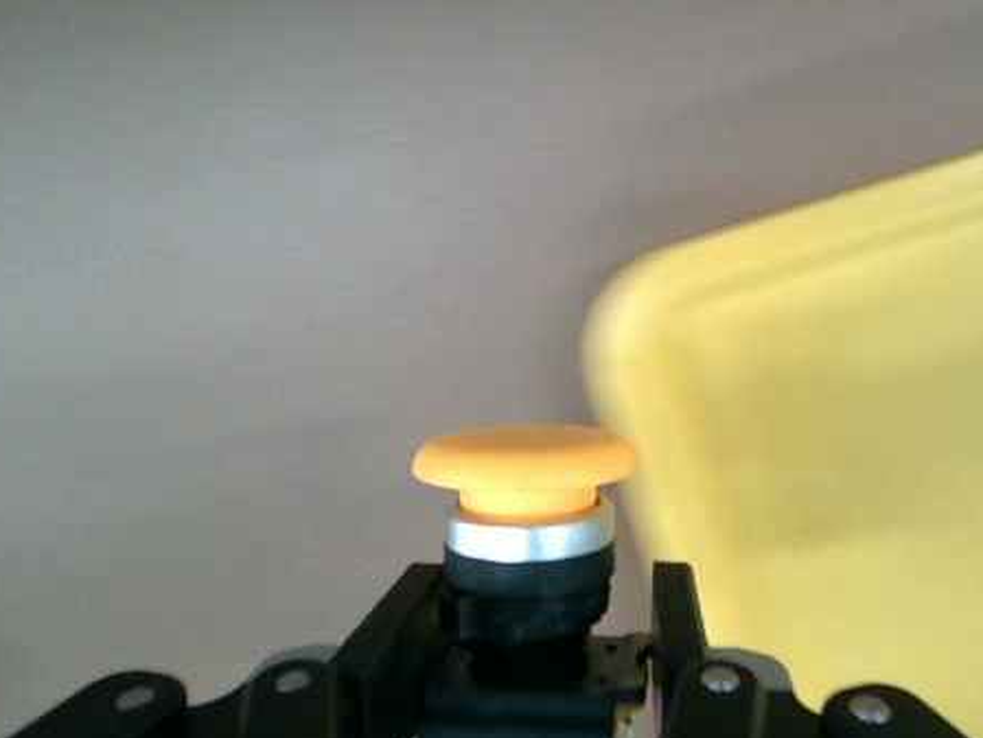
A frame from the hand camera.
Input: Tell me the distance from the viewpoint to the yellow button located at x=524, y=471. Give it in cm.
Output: 13.8 cm
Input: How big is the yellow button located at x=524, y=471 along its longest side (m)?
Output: 0.037 m
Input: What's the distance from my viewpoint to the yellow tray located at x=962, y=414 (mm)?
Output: 299 mm
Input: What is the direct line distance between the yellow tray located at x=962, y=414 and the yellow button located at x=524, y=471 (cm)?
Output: 21.3 cm
